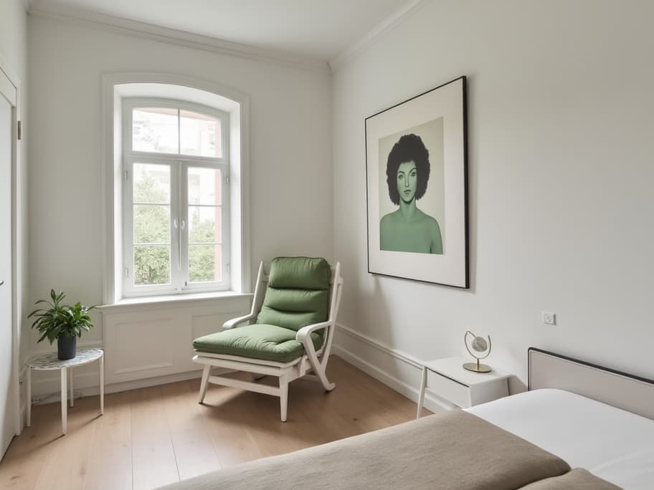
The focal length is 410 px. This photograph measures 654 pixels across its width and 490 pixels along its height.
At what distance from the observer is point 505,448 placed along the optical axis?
1.35 metres

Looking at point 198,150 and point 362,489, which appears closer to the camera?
point 362,489

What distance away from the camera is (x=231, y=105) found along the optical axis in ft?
12.2

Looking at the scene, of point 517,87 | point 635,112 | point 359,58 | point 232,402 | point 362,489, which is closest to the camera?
point 362,489

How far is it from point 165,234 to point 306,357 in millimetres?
1690

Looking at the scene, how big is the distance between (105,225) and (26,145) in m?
0.74

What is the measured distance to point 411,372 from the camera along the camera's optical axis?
120 inches

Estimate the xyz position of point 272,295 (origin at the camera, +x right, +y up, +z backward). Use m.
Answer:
(-0.46, -0.43, -3.50)

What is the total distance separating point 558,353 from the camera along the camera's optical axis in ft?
6.66

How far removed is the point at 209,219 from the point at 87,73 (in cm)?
148

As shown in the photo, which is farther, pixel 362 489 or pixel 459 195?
pixel 459 195

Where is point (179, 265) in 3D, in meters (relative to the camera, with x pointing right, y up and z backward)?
(-1.31, -0.18, -3.65)

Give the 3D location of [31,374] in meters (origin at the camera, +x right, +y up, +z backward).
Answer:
(-2.05, -0.89, -2.86)

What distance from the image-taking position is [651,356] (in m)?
1.67

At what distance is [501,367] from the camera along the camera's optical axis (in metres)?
2.33

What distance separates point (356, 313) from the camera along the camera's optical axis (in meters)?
3.79

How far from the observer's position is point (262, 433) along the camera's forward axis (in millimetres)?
2551

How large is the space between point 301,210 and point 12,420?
2.60 meters

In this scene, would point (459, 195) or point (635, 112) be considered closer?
point (635, 112)

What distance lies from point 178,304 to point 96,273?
66 cm

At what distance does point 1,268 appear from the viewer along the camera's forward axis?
7.45ft

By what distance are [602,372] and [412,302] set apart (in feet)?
4.56

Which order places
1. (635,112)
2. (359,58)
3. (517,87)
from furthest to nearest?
(359,58) → (517,87) → (635,112)
